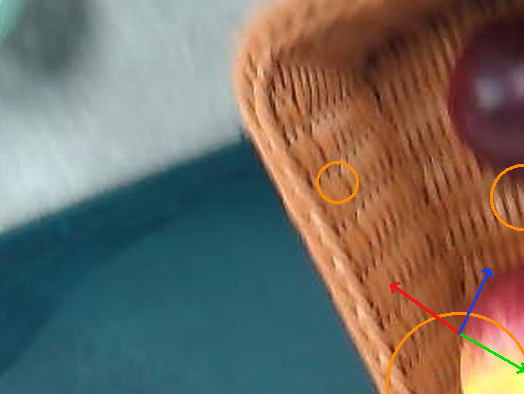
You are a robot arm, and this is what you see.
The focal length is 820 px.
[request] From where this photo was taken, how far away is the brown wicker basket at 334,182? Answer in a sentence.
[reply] In this image, the depth of the brown wicker basket at 334,182 is roughly 0.314 meters.
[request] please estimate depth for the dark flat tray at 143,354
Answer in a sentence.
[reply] The dark flat tray at 143,354 appears at a camera distance of 0.438 meters.
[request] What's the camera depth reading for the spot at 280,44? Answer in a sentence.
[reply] The spot at 280,44 sits 0.285 meters from the camera.
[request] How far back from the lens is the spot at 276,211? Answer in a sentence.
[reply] The distance from the camera to the spot at 276,211 is 0.381 meters.
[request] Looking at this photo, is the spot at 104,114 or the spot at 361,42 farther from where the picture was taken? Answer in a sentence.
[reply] Ranking the spot at 104,114 and the spot at 361,42 by depth, the farther comes out as the spot at 104,114.
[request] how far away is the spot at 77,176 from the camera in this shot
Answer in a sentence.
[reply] The spot at 77,176 lies at roughly 0.411 meters from the camera.
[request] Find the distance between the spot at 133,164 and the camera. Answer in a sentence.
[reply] The spot at 133,164 lies at roughly 0.398 meters from the camera.
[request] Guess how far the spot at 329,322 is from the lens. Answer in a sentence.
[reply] The distance between the camera and the spot at 329,322 comes out to 0.395 meters.
